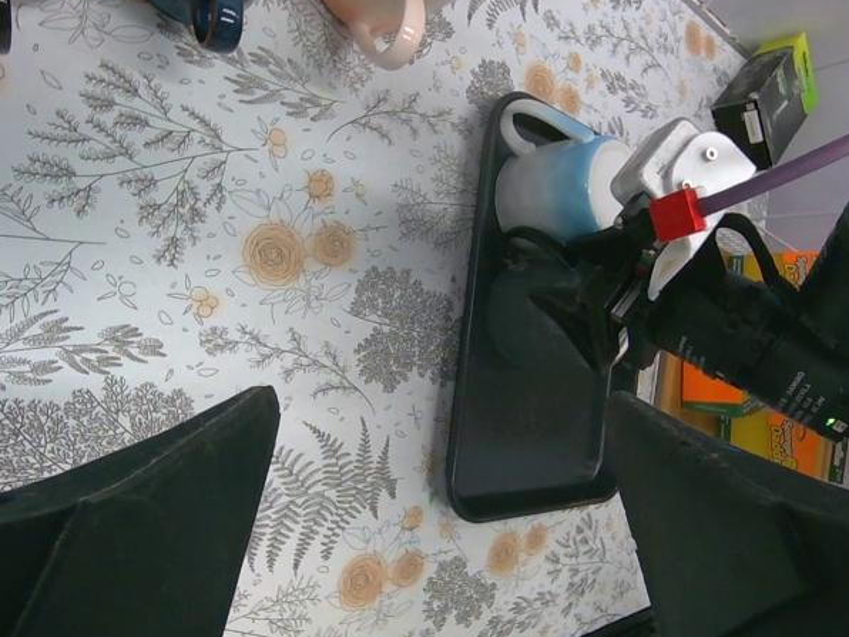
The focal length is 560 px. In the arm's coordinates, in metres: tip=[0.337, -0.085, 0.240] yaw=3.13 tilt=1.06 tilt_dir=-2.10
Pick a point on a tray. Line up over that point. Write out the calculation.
Tray: at (527, 433)
Spot straight below the gripper: (186, 358)
Offset right in the image ≈ 0.288 m
Offset up in the image ≈ -0.079 m
Image right, in the arm's axes = (cos(yaw), sin(yaw)) = (cos(3.13), sin(3.13)) = (-1.000, 0.012)
Image up, in the arm's axes = (-sin(yaw), cos(yaw)) = (-0.012, -1.000)
Move = offset right × image right + offset up × image up = 0.288 × (-1.000, 0.012) + (-0.079) × (-0.012, -1.000) = (-0.287, 0.082) m
Target = tip + move = (0.337, -0.085) + (-0.287, 0.082) = (0.050, -0.003) m
Length of the move = √((-0.287)² + 0.082²) = 0.298 m
Already lined up (within 0.02 m)? 0.298 ≥ 0.02, so no
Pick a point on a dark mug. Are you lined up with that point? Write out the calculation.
Dark mug: at (210, 7)
Spot straight below the gripper: (186, 358)
Offset right in the image ≈ -0.011 m, after correcting for the viewing angle (in raw pixels, the point is right of the landing spot)
Offset up in the image ≈ 0.163 m
Image right, in the arm's axes = (cos(yaw), sin(yaw)) = (cos(3.13), sin(3.13)) = (-1.000, 0.012)
Image up, in the arm's axes = (-sin(yaw), cos(yaw)) = (-0.012, -1.000)
Move = offset right × image right + offset up × image up = -0.011 × (-1.000, 0.012) + 0.163 × (-0.012, -1.000) = (0.009, -0.163) m
Target = tip + move = (0.337, -0.085) + (0.009, -0.163) = (0.346, -0.248) m
Length of the move = √(0.009² + (-0.163)²) = 0.163 m
Lined up (within 0.02 m)? 0.163 ≥ 0.02, so no
